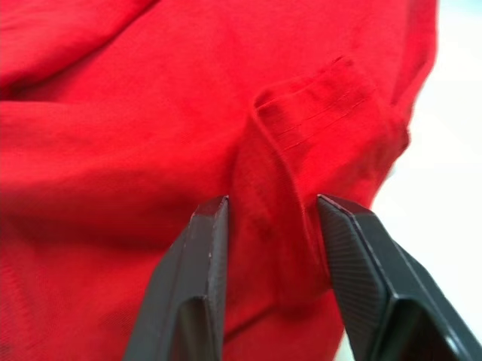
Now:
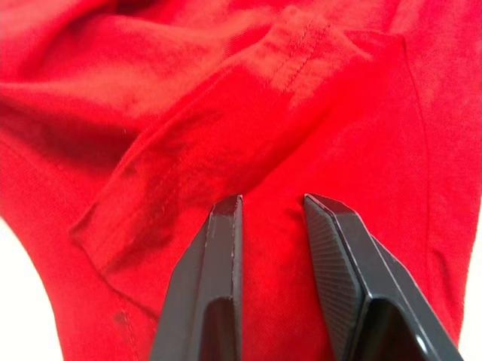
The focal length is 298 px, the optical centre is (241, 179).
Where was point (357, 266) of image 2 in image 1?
on the gripper
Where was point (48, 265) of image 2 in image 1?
out of view
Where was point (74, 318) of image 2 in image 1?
out of view
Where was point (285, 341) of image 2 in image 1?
out of view
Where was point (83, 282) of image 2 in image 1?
out of view
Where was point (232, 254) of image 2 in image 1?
on the gripper
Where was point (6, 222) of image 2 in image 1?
out of view
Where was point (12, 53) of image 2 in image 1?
out of view
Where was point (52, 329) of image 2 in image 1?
out of view
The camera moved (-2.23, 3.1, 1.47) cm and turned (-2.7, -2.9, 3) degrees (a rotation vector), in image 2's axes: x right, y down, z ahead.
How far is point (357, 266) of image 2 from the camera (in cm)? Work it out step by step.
Match in image 1: it moves with the camera, so can't triangulate
Estimated depth ~ 6.1 cm
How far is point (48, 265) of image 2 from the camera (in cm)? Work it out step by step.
Match in image 1: out of view, so can't triangulate
Estimated depth ~ 9.8 cm
